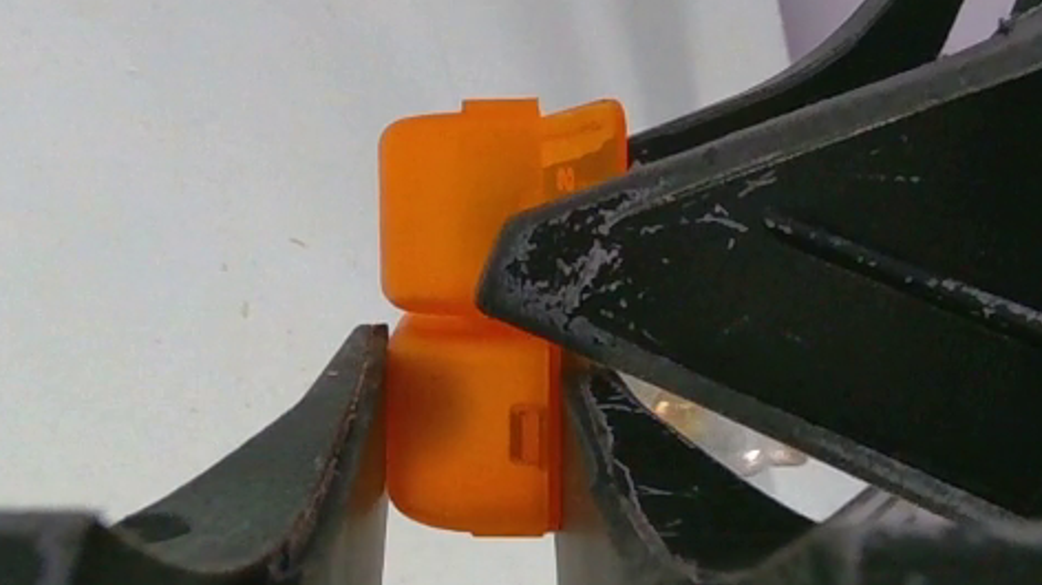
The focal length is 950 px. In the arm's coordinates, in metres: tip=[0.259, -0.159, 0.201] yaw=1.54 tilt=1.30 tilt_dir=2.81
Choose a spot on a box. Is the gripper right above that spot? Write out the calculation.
Box: pixel (486, 341)
Spot straight below the gripper: (479, 352)
Error right in the image ≈ -0.018 m
Error up in the image ≈ -0.003 m
Image right, in the arm's axes = (cos(yaw), sin(yaw)) = (cos(1.54), sin(1.54)) = (0.031, 1.000)
Image up, in the arm's axes = (-sin(yaw), cos(yaw)) = (-1.000, 0.031)
Move = error right · image right + error up · image up = -0.018 · (0.031, 1.000) + (-0.003) · (-1.000, 0.031) = (0.002, -0.018) m
Goal = tip + move = (0.259, -0.159) + (0.002, -0.018) = (0.261, -0.177) m
Length of the move = √(0.002² + (-0.018)²) = 0.018 m
Lined up (within 0.02 m)? 0.018 < 0.02, so yes
